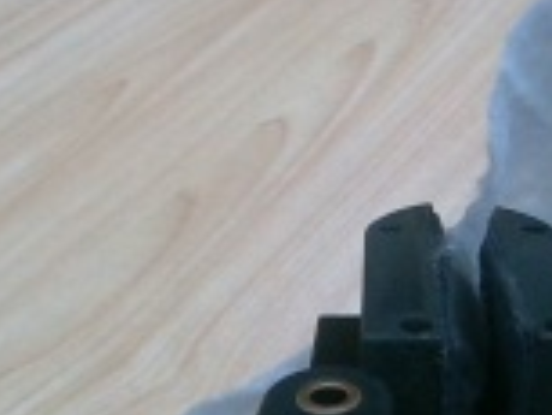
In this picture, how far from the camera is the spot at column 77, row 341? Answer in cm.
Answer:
22.8 centimeters
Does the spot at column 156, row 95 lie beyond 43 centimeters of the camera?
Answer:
nope
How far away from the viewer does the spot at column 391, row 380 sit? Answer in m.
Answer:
0.079 meters
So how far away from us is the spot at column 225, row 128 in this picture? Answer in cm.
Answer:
27.4 centimeters
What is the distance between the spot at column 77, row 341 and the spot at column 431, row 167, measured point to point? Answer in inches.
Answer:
4.7 inches
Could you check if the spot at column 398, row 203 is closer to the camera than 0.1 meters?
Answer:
nope
